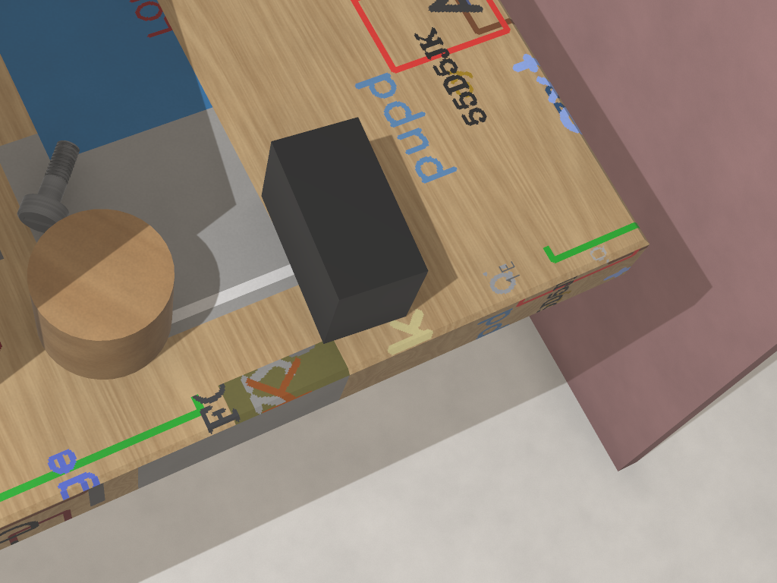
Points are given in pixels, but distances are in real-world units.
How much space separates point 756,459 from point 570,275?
75.7 cm

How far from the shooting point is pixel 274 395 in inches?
16.37

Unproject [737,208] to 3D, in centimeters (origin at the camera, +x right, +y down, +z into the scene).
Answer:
(22.1, -5.3, 82.2)

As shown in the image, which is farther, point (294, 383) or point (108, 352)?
point (294, 383)

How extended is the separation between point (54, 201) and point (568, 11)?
0.578 meters

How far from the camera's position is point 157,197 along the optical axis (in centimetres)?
43.6

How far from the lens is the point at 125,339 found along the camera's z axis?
0.381 m

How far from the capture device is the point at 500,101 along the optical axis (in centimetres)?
47.5

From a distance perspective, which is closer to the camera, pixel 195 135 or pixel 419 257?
pixel 419 257

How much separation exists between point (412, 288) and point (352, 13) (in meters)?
0.125

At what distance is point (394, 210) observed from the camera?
0.407 metres

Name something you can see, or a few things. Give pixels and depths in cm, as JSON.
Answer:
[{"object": "bolt", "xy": [50, 190], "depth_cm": 41.8}]

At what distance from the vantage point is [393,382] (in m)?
1.116

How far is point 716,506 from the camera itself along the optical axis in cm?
112.2

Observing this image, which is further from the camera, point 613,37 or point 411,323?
point 613,37

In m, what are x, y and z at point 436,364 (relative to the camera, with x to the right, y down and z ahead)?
(0.042, 0.064, 1.129)

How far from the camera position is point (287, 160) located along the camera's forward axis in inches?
16.04

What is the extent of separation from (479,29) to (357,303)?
5.47 inches
